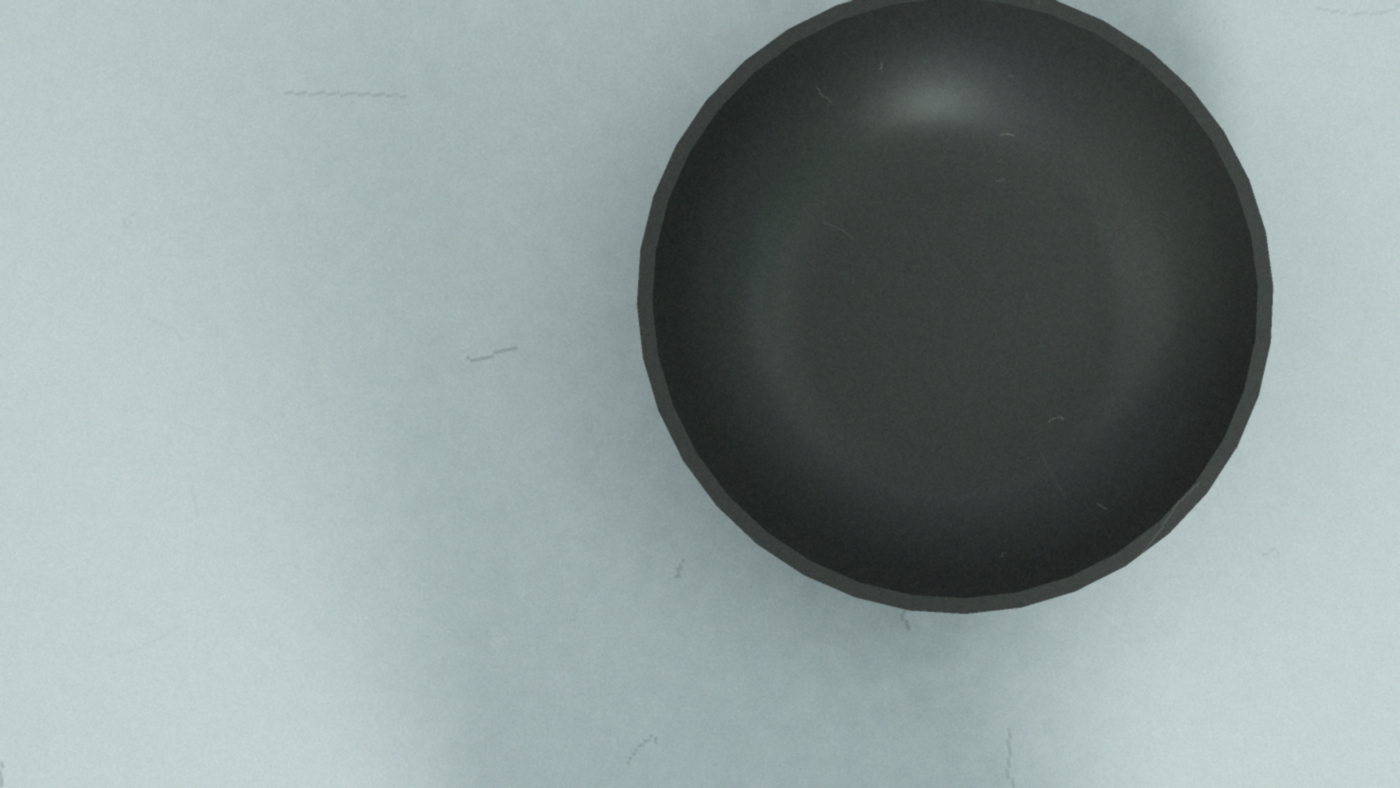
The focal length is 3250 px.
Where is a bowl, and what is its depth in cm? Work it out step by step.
Position in the image: (955, 300)
Edge pixels: (637, 307), (1272, 307)
Apparent span = 1272 - 637 = 635 px
Physical span: about 12.2 cm
Depth = focal length * physical span / apparent span = 3250 * 12.2 / 635 = 62.4 cm
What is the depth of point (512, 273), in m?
0.65
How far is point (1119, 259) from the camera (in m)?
0.65
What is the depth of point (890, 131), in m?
0.65
